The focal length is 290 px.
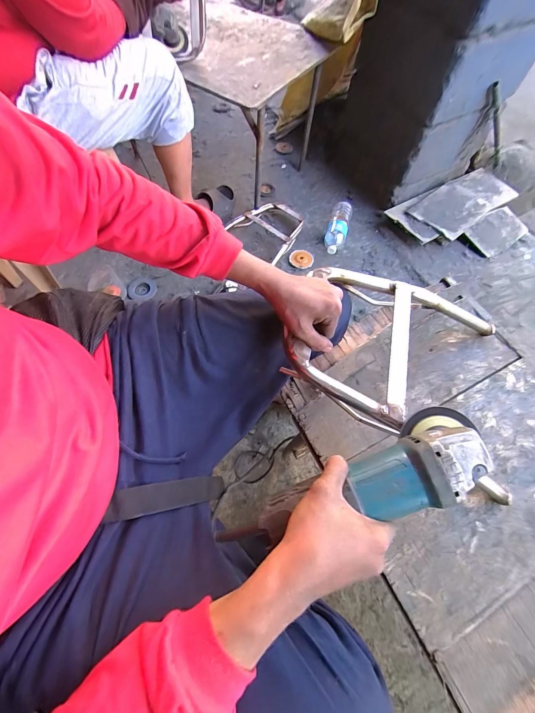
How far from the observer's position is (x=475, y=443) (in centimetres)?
29.7

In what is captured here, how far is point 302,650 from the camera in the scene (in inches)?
10.77

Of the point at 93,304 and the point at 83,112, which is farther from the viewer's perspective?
the point at 83,112

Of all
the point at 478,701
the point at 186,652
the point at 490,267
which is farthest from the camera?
the point at 490,267

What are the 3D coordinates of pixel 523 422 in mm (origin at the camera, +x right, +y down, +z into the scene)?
(421, 108, 481)

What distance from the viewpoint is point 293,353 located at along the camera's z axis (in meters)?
0.37

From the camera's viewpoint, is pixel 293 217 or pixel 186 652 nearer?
pixel 186 652

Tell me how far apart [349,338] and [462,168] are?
1169 mm

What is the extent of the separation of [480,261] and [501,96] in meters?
0.51

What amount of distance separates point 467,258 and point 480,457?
1078mm

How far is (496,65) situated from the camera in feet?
2.79

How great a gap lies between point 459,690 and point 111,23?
52.72 inches

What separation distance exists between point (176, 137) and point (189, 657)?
1.10 metres

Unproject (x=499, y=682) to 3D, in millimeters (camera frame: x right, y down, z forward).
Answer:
(272, 384, 344)

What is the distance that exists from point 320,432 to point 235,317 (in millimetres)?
224

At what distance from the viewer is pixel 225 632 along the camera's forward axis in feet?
0.74

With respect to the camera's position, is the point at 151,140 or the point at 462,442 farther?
the point at 151,140

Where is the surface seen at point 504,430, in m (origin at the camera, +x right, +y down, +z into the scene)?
(0.385, 0.120, 0.475)

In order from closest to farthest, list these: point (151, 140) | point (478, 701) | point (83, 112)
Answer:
point (478, 701) → point (83, 112) → point (151, 140)

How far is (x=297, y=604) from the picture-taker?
23.8 cm

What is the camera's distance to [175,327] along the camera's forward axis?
0.39 meters

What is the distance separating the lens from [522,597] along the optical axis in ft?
1.25

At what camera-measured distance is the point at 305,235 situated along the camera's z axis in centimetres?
119.9
